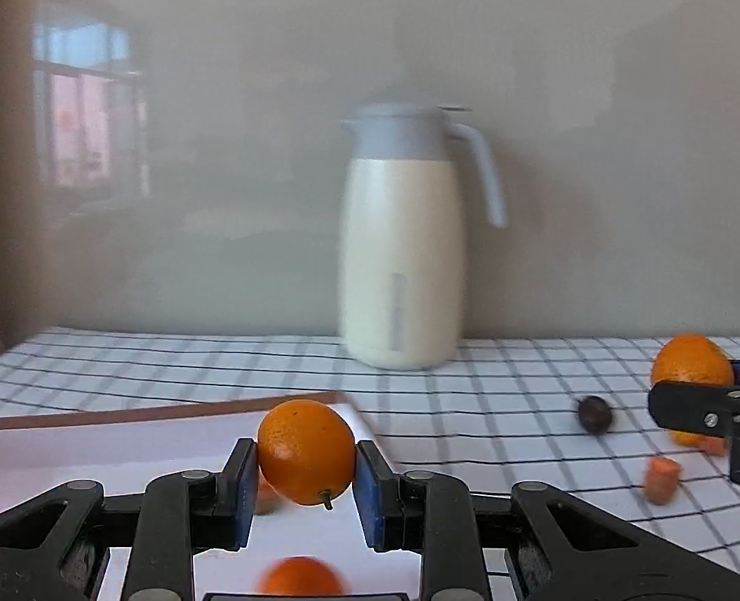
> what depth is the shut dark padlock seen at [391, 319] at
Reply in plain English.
I'd need a view that shows the shut dark padlock, and this one doesn't.
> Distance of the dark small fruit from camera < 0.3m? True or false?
false
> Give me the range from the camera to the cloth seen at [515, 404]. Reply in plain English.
Approximately 0.466m.
